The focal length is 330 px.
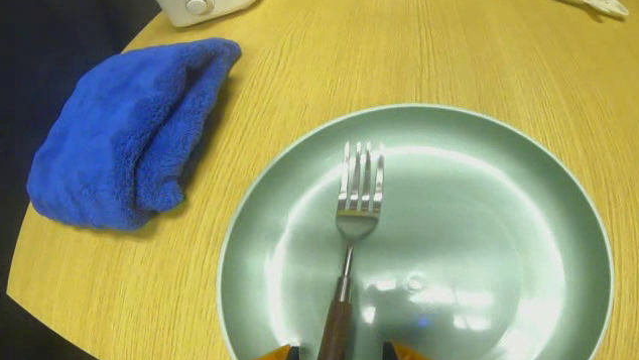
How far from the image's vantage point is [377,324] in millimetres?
134

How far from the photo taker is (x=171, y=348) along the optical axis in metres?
0.14

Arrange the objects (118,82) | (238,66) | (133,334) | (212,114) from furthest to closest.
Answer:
(238,66) > (212,114) > (118,82) > (133,334)

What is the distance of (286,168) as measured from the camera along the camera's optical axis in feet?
0.54

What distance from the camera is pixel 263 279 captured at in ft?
0.49

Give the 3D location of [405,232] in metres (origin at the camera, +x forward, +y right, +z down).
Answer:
(0.153, 0.041, 0.028)

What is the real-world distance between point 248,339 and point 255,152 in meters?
0.13

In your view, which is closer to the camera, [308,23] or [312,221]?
[312,221]

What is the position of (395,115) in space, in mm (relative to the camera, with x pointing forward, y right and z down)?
(166, 39, -39)

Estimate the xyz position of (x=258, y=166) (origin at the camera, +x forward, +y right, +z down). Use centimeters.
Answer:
(19.8, -3.7, -1.0)

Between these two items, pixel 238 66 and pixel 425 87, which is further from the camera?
pixel 238 66

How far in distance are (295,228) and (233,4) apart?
11.77 inches

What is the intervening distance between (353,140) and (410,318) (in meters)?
0.10

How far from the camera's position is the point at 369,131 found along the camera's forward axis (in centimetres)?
17.1

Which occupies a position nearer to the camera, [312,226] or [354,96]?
[312,226]

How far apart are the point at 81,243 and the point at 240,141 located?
0.492 feet

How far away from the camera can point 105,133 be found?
163 mm

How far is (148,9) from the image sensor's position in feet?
2.01

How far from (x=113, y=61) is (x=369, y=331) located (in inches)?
11.05

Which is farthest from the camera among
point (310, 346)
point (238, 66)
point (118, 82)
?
point (238, 66)

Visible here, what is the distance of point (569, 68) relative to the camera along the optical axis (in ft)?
0.68

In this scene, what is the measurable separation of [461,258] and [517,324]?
0.05 meters

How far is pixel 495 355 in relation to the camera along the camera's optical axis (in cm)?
11.3
